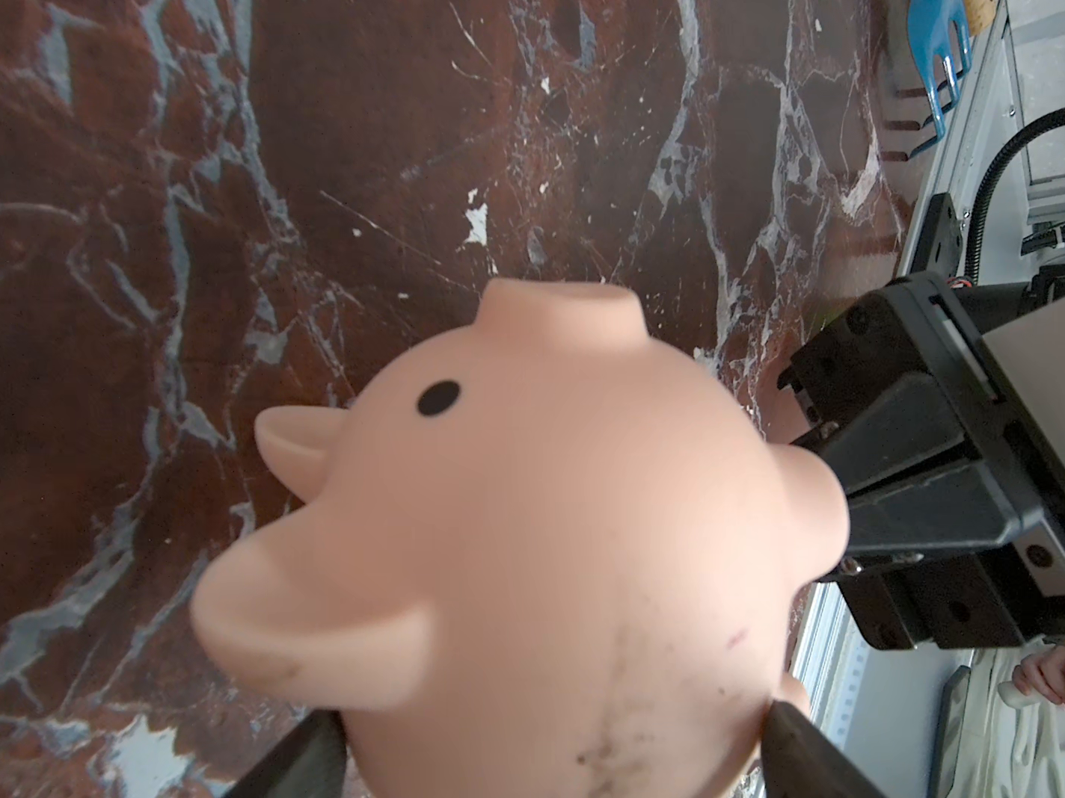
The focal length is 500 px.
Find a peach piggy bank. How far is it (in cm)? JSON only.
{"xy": [532, 574], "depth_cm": 6.9}
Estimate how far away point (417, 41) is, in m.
0.138
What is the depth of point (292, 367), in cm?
12.8
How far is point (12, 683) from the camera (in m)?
0.102
